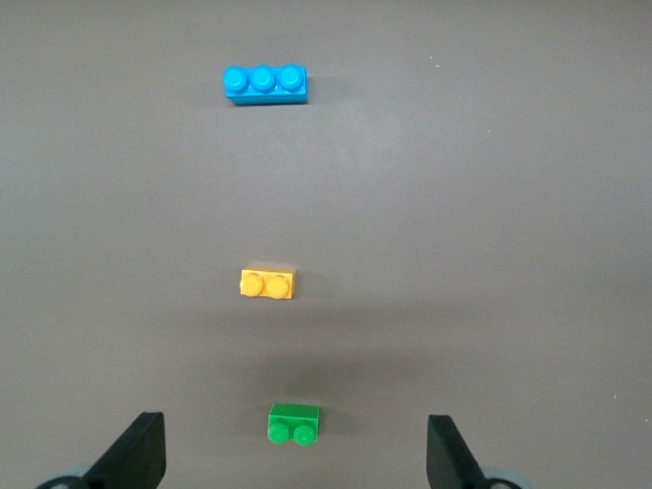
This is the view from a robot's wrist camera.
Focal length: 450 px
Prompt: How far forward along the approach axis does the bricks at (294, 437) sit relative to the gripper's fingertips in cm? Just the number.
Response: 37.0

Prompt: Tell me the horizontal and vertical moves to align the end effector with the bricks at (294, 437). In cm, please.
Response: left 3.0; down 19.5

